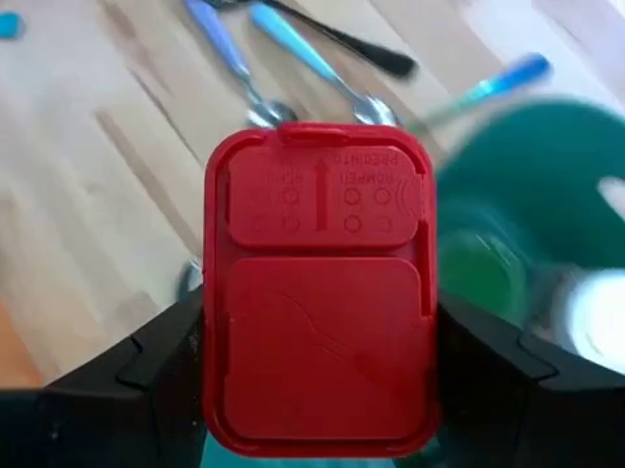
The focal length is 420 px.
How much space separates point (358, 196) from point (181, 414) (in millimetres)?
51

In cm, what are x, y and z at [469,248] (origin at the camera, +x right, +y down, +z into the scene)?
(7.0, 0.7, 19.6)

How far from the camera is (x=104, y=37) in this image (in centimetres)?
32.0

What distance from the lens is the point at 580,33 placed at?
0.317 metres

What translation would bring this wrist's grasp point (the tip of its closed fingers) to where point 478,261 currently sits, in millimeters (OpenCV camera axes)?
(72, -5, 86)

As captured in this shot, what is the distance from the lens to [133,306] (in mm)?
300

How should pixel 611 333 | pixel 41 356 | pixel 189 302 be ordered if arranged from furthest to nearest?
pixel 41 356
pixel 611 333
pixel 189 302

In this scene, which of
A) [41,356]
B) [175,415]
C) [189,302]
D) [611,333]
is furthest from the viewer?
[41,356]

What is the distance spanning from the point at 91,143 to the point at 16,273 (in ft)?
0.374

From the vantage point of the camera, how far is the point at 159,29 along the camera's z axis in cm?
32.0

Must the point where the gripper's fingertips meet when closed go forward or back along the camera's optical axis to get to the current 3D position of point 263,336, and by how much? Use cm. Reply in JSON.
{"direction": "back", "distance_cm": 3.0}

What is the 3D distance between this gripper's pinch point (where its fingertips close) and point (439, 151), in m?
0.230

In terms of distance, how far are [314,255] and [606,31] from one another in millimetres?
347

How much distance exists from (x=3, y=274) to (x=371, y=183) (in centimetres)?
33.1

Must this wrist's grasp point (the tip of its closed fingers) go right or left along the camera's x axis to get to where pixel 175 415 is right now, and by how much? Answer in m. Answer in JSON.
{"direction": "left", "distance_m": 0.024}

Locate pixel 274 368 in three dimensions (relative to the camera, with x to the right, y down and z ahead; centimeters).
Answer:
(-0.7, 2.5, 8.0)

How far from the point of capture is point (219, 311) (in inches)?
3.26

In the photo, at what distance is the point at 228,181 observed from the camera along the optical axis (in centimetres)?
8.4

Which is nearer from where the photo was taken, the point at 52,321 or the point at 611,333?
the point at 611,333

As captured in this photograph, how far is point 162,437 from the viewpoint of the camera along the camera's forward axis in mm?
63

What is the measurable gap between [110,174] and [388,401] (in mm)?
293

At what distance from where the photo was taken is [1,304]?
11.79 inches

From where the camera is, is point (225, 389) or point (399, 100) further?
point (399, 100)

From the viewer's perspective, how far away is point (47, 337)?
0.298 metres

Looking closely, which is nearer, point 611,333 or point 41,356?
point 611,333

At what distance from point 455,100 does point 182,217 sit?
21.5 centimetres

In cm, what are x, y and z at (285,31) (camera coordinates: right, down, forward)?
(-2.0, -14.7, 30.5)
